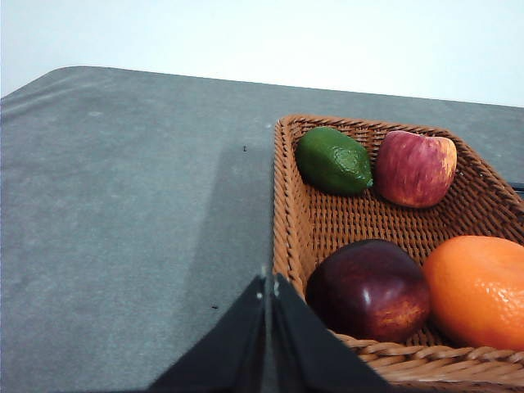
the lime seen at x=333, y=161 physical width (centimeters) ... 6
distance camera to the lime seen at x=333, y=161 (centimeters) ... 34
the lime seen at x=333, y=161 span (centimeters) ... 8
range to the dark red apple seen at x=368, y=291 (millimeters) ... 195
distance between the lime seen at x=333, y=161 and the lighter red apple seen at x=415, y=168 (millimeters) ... 71
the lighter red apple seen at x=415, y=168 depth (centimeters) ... 33
